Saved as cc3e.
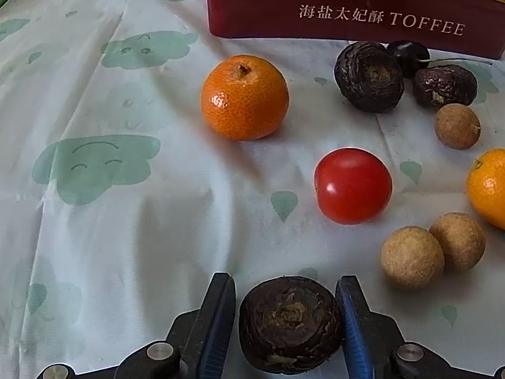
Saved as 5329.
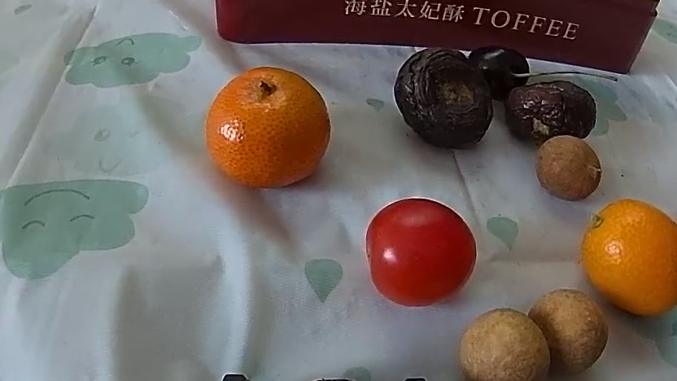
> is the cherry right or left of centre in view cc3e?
Right
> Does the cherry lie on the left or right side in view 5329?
Right
